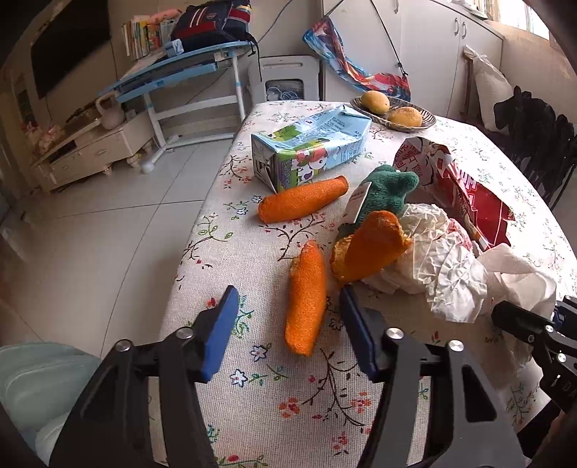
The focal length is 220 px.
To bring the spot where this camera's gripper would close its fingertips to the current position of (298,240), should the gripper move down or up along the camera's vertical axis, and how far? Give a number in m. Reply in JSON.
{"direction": "up", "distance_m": 0.030}

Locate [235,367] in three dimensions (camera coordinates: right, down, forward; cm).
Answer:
(-2.7, 7.0, 9.9)

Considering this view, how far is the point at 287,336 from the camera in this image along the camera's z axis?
9.6 centimetres

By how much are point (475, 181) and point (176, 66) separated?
1109 millimetres

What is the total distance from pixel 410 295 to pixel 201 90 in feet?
4.889

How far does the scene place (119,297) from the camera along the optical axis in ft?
1.930

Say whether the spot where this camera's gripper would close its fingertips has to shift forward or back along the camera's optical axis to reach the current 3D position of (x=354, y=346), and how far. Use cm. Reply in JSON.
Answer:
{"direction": "back", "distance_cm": 4.5}

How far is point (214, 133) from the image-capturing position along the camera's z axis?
1280mm

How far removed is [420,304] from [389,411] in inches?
3.66

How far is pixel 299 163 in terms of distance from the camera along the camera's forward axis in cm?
17.1

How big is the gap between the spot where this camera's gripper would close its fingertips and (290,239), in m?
0.040

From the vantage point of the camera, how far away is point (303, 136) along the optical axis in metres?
0.193

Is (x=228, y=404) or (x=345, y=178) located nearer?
(x=228, y=404)

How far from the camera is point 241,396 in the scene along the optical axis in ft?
0.288

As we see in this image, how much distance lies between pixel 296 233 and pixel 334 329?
7.3 centimetres

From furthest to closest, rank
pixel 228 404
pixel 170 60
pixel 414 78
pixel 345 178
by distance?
pixel 414 78
pixel 170 60
pixel 345 178
pixel 228 404

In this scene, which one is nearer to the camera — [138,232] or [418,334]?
[418,334]

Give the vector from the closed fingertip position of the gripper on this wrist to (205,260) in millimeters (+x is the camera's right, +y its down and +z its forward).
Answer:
(-55, -17, 14)

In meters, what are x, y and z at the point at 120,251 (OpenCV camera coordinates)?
(-0.683, 0.071, 0.722)

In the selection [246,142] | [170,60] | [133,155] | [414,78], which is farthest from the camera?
[133,155]

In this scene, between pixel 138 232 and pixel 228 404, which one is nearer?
pixel 228 404

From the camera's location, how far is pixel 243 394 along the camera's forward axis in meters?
0.089

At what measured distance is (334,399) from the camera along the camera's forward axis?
8.6 centimetres

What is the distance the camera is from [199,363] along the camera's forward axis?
0.208 feet

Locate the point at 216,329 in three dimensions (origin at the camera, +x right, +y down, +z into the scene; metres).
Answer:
(-0.029, 0.039, 0.081)

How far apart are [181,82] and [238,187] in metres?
1.394

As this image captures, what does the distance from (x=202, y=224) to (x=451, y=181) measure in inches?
7.82
